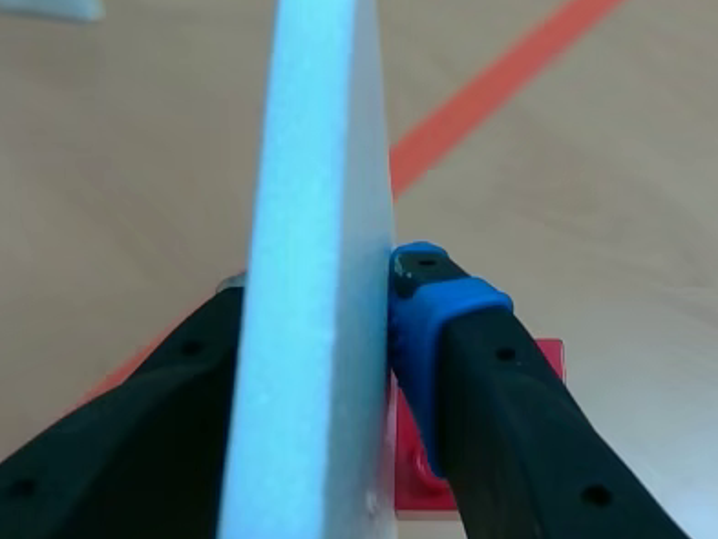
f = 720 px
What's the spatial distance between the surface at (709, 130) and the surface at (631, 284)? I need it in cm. 9.9 cm
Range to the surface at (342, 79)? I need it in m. 0.077 m
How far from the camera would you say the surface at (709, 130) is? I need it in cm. 31.7 cm
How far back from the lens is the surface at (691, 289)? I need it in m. 0.273 m
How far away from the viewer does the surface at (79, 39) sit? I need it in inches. 13.8 in
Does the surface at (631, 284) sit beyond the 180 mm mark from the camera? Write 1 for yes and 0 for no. 1
